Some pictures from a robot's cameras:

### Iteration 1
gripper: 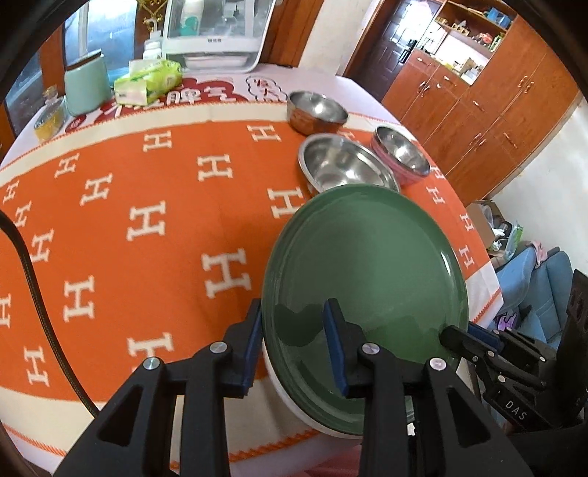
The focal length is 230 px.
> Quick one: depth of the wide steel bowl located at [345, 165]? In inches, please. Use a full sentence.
Looking through the camera, the wide steel bowl located at [345, 165] is about 12.5 in away.

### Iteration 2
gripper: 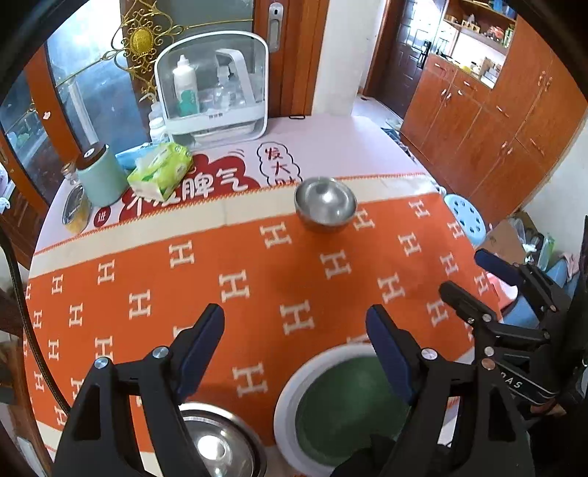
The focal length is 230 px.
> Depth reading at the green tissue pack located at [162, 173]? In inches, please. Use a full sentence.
The z-distance from the camera to the green tissue pack located at [162, 173] is 15.0 in.
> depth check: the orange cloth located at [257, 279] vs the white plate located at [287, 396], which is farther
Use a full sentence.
Of the orange cloth located at [257, 279] and the white plate located at [287, 396], the one farther from the camera is the orange cloth.
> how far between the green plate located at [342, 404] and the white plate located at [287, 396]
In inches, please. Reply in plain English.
Straight-line distance, the green plate located at [342, 404] to the white plate located at [287, 396]: 2.9 in.

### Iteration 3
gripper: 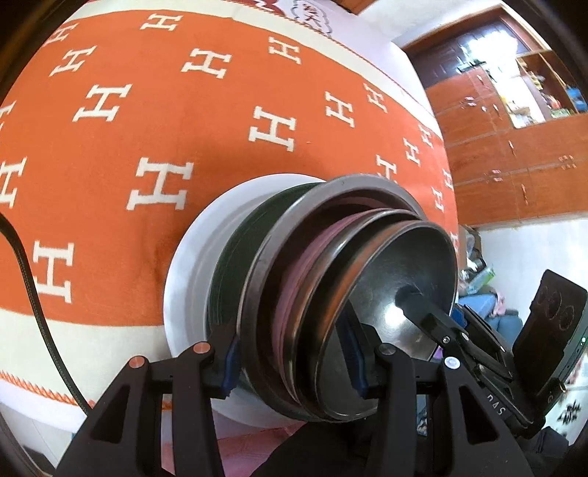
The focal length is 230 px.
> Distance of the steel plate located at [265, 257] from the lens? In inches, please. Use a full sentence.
The steel plate located at [265, 257] lies at roughly 3.6 in from the camera.
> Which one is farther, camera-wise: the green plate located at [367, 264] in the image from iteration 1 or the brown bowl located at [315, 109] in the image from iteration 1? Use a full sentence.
Looking at the green plate located at [367, 264] in the image from iteration 1 and the brown bowl located at [315, 109] in the image from iteration 1, the one further back is the brown bowl.
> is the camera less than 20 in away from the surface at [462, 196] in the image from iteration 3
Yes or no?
no
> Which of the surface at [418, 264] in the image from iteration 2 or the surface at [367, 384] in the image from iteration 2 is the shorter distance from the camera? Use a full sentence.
The nearer to the camera, of the surface at [418, 264] in the image from iteration 2 and the surface at [367, 384] in the image from iteration 2, is the surface at [367, 384] in the image from iteration 2.
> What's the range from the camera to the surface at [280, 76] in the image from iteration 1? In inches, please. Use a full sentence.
The distance between the camera and the surface at [280, 76] in the image from iteration 1 comes out to 19.2 in.
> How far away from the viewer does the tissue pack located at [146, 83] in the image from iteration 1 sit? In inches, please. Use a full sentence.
The depth of the tissue pack located at [146, 83] in the image from iteration 1 is 10.2 in.
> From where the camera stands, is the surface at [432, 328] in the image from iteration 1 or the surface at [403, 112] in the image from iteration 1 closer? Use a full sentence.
Out of the surface at [432, 328] in the image from iteration 1 and the surface at [403, 112] in the image from iteration 1, closest to the camera is the surface at [432, 328] in the image from iteration 1.
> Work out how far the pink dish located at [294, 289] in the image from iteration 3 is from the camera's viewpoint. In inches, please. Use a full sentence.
The pink dish located at [294, 289] in the image from iteration 3 lies at roughly 3.5 in from the camera.
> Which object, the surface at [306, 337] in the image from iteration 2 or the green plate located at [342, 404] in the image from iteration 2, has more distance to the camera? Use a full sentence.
From the camera's viewpoint, the farther of the surface at [306, 337] in the image from iteration 2 and the green plate located at [342, 404] in the image from iteration 2 is the surface at [306, 337] in the image from iteration 2.
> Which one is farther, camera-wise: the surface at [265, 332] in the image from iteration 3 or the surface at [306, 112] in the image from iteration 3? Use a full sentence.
Depth comparison of the surface at [265, 332] in the image from iteration 3 and the surface at [306, 112] in the image from iteration 3: the farther is the surface at [306, 112] in the image from iteration 3.
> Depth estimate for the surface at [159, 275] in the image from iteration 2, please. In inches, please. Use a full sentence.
The surface at [159, 275] in the image from iteration 2 sits 13.2 in from the camera.
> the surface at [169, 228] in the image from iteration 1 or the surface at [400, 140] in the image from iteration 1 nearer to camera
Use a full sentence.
In the depth comparison of the surface at [169, 228] in the image from iteration 1 and the surface at [400, 140] in the image from iteration 1, the closer one is the surface at [169, 228] in the image from iteration 1.
